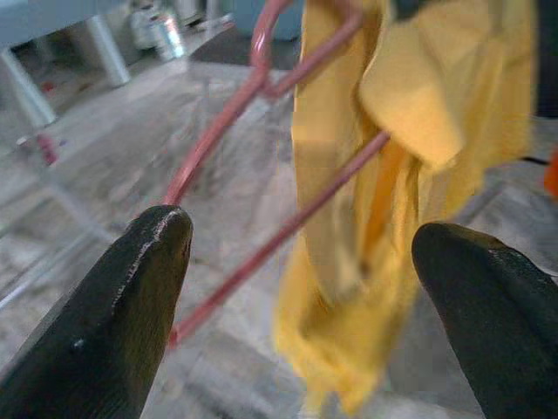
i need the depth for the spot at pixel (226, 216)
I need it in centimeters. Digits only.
107.3
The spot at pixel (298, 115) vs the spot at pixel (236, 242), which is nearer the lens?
spot at pixel (298, 115)
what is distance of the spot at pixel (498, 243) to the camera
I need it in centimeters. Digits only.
7.9
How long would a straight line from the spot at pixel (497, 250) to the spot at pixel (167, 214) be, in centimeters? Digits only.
7.6
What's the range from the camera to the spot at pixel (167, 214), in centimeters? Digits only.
8.7
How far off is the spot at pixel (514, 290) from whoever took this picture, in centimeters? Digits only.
6.5
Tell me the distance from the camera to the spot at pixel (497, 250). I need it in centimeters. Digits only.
7.5
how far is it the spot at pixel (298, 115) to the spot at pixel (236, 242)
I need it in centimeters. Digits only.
83.8
